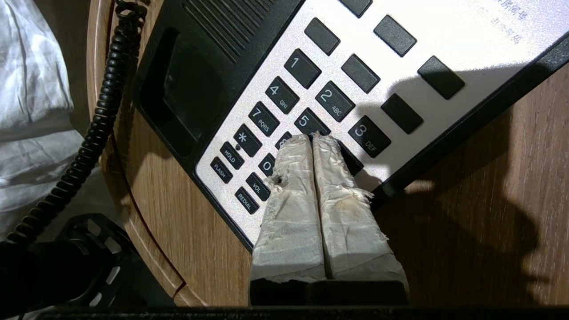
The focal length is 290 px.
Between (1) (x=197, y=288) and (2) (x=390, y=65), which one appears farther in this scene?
(1) (x=197, y=288)

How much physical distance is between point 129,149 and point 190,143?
3.68 inches

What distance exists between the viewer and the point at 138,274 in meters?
0.41

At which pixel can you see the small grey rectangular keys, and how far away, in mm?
[284,96], 136 mm

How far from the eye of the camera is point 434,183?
15.3 cm

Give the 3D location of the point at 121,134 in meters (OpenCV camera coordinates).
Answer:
(-0.143, -0.024, 0.249)

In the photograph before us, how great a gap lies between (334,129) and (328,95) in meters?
0.01

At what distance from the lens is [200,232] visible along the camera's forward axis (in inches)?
8.55

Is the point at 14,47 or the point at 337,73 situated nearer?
the point at 337,73

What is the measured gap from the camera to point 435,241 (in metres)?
0.16

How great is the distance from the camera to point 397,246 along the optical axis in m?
0.17

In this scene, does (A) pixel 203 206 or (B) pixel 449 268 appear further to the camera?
(A) pixel 203 206

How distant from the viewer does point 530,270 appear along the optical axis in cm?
14.0

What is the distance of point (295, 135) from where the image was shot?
0.13m

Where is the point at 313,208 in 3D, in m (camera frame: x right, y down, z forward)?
(0.008, 0.014, 0.085)

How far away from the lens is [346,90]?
0.12 meters

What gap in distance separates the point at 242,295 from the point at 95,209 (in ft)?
1.30

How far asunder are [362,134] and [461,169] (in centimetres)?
6.7
